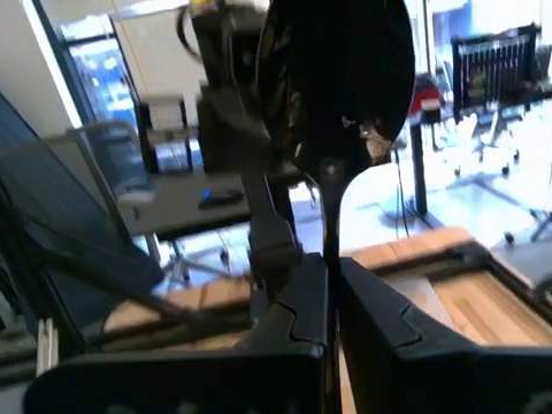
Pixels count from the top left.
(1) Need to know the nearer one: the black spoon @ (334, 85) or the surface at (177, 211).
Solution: black spoon @ (334, 85)
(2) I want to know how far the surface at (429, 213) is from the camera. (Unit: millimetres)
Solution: 2741
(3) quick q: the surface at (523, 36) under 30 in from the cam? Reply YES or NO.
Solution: NO
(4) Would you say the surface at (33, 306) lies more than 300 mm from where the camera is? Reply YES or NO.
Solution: YES
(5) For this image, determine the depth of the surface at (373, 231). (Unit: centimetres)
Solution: 262.4
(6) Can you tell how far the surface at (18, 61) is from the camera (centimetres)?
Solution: 296.7
